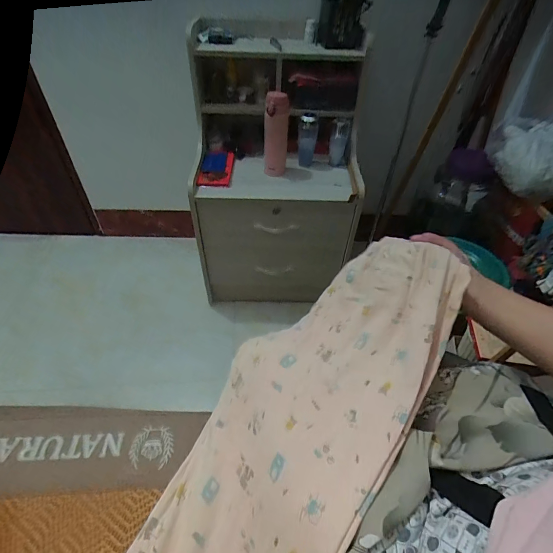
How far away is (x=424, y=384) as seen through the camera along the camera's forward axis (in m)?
0.384

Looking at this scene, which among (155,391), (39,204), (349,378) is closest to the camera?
(349,378)

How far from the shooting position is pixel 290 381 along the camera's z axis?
0.446m

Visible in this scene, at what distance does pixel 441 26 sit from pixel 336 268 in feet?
2.371

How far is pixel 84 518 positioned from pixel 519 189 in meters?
1.135

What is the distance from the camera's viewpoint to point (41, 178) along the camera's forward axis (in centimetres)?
144.2

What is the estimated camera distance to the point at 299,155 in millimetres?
1052

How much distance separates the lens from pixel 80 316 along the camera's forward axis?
1.254 metres

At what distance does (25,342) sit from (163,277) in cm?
50.8

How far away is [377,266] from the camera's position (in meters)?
0.488

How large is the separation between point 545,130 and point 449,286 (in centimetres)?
78.0

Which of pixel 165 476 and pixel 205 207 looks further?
pixel 205 207

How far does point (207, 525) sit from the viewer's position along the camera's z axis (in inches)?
15.07

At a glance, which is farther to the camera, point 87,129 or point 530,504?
point 87,129

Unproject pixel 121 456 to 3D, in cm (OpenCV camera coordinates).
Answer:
(-20.7, 23.9, 45.1)

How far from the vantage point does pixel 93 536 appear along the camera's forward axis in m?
0.393

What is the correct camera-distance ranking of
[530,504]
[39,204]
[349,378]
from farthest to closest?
[39,204] → [349,378] → [530,504]

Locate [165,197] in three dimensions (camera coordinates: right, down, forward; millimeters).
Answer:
(-470, -334, 1431)

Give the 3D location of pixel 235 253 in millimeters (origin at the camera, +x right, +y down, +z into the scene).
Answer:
(-136, -77, 1132)

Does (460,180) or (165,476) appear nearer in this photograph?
(165,476)

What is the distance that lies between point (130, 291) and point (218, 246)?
1.512 feet

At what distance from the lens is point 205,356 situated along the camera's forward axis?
3.983 feet

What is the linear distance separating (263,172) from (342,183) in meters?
0.239
